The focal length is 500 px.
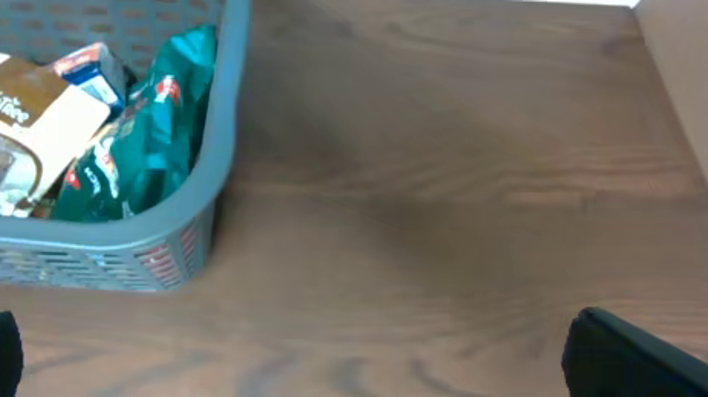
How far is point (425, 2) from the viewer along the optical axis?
0.751 m

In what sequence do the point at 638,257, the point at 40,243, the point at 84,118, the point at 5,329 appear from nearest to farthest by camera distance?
the point at 5,329, the point at 40,243, the point at 84,118, the point at 638,257

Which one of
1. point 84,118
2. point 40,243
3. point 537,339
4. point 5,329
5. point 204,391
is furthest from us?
point 537,339

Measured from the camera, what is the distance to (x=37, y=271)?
39.4 centimetres

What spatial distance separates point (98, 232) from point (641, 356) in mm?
266

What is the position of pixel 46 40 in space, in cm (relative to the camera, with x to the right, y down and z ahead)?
(-32.3, -16.6, 48.0)

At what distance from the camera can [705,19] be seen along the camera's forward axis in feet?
2.189

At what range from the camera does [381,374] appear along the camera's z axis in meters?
0.504

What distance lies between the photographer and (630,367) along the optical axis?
8.3 centimetres

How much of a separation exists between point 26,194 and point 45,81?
10.5 centimetres

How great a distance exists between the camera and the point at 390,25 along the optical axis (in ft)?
2.360

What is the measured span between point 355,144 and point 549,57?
330 mm

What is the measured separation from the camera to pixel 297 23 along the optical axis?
69.8cm

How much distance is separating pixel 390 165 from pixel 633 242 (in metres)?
0.295

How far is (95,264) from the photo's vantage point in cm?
34.8

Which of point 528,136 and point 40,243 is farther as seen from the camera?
point 528,136

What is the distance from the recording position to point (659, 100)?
72.6 cm

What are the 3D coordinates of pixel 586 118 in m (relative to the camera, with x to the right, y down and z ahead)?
(0.308, -0.108, 0.693)

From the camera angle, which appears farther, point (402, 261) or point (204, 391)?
point (402, 261)

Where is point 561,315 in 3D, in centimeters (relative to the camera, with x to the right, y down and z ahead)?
(22.0, 12.4, 56.4)

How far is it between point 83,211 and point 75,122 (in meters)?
0.089

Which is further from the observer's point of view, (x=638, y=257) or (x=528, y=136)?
(x=528, y=136)

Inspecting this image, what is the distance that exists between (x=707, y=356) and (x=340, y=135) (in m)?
0.459
